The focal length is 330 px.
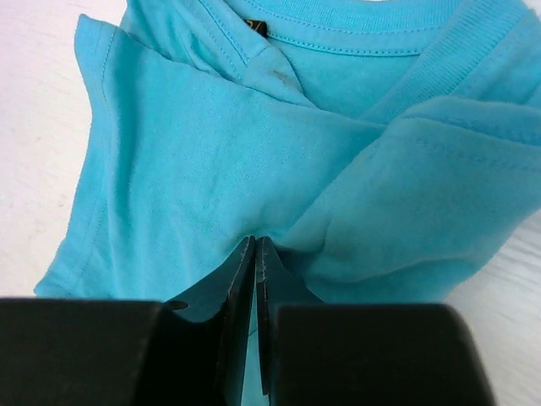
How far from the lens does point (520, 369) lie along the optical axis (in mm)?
109

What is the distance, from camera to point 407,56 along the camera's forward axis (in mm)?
121

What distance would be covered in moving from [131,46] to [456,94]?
0.155 m

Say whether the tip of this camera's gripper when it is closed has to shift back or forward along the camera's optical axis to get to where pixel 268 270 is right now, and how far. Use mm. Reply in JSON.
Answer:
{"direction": "back", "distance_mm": 46}

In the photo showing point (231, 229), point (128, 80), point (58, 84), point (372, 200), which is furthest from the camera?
point (58, 84)

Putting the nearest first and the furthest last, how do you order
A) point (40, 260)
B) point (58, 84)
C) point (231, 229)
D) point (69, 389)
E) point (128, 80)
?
point (69, 389), point (231, 229), point (128, 80), point (58, 84), point (40, 260)

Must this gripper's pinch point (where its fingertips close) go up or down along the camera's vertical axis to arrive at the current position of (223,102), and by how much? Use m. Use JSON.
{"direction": "up", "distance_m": 0.064}

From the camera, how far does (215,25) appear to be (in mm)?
152

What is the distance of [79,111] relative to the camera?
20.8 cm

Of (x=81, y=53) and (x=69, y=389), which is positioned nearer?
(x=69, y=389)

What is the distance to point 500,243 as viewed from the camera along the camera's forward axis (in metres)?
0.102

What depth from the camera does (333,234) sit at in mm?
120

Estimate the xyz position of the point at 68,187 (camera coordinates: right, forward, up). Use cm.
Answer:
(-13.5, 21.8, 1.4)

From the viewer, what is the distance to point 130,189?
0.180 meters

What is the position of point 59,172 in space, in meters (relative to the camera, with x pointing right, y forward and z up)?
(-0.143, 0.222, 0.024)

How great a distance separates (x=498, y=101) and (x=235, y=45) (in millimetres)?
106

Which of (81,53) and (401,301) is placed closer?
(401,301)

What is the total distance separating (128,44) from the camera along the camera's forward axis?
0.170 m

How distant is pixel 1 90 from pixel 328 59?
259 mm

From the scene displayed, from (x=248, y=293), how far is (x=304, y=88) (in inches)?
3.58

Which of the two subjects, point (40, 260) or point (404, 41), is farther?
point (40, 260)

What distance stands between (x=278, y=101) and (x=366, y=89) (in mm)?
35

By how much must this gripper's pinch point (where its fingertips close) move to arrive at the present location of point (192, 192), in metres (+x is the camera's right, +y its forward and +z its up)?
(-0.031, 0.009, 0.024)

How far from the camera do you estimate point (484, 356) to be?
0.113 m

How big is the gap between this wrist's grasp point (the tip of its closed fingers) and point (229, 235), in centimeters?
1.3

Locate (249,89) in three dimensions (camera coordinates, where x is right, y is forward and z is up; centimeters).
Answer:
(-0.9, 14.2, 5.1)

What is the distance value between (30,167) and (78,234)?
0.263 ft
